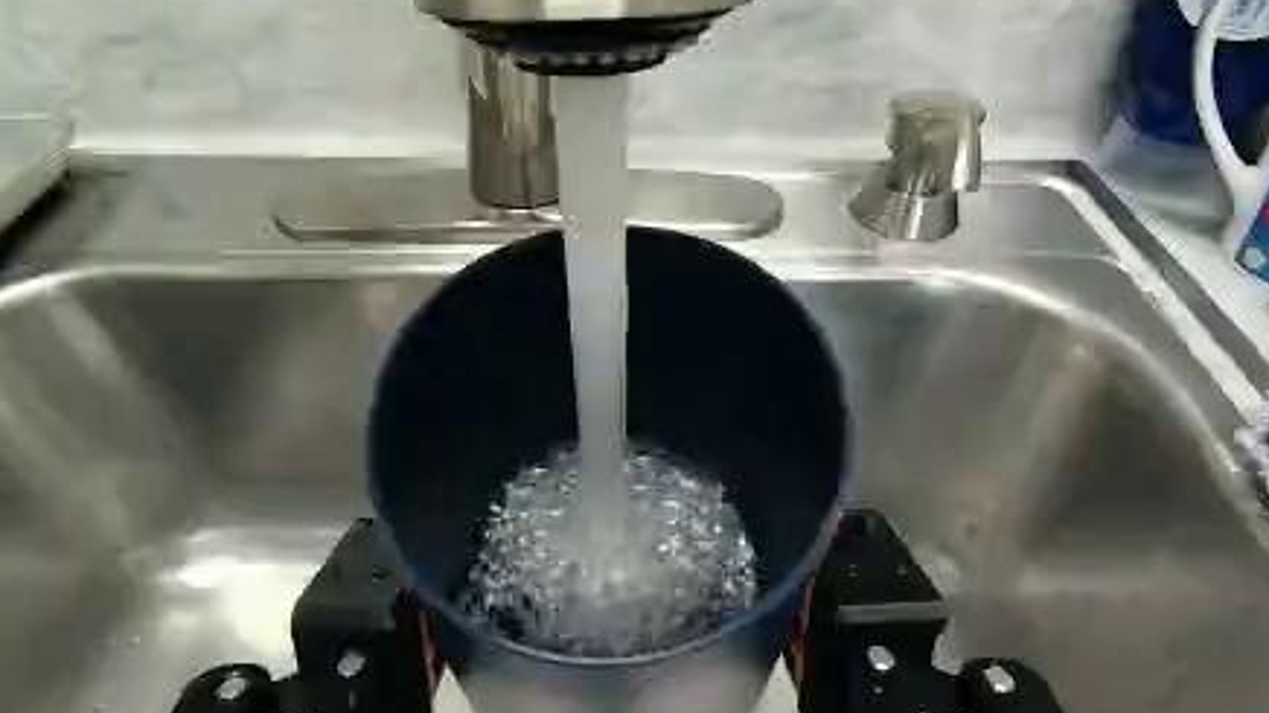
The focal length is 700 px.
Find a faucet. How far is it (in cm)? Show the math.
Pixel: (935, 129)
Endpoints: (889, 153), (975, 187)
Size in the image = √((975 - 889)² + (187 - 153)²) = 92 px
Physical size ≈ 4.3 cm
Depth = focal length × physical size / size in the image = 700 × 4.3 / 92 = 32.7 cm
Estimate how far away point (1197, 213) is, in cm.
36.1
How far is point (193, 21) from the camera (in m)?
0.38
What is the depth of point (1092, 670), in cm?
29.5
